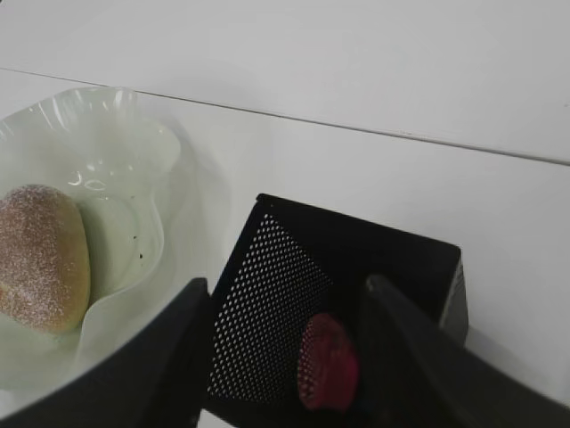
What advance is still needed to bring the fingertips level with the wavy green plate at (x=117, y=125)?
Answer: About 22.7 centimetres
What advance is still needed to bring the fingertips level with the bread?
Answer: About 13.3 centimetres
Please say if the wavy green plate is on the left or right of the tool.
Answer: Left
Looking at the gripper, is the bread off to its left or its right?
Answer: Left
